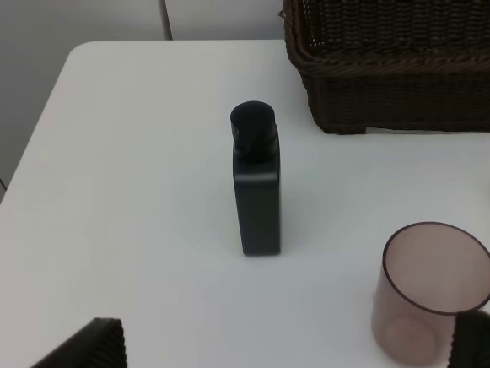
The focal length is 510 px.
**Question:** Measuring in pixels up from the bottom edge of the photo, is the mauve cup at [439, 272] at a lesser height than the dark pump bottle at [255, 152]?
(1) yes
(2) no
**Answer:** 1

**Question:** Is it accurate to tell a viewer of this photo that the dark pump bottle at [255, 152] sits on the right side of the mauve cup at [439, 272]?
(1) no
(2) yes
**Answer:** 1

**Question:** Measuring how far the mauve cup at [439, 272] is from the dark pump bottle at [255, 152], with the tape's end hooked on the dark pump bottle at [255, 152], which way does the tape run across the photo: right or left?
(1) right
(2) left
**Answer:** 1

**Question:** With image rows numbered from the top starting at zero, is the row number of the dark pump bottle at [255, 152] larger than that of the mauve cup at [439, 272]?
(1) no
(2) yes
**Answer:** 1

